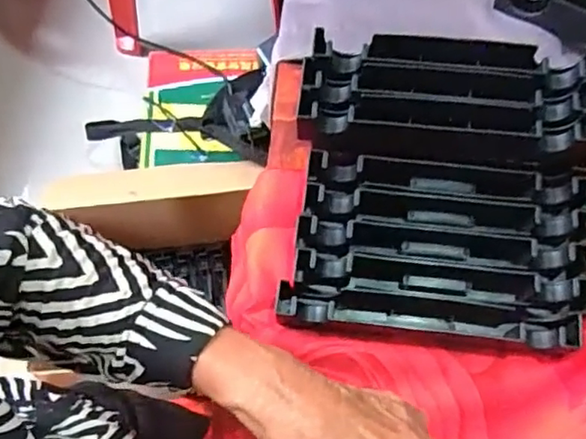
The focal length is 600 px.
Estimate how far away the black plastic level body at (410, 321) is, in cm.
39.5
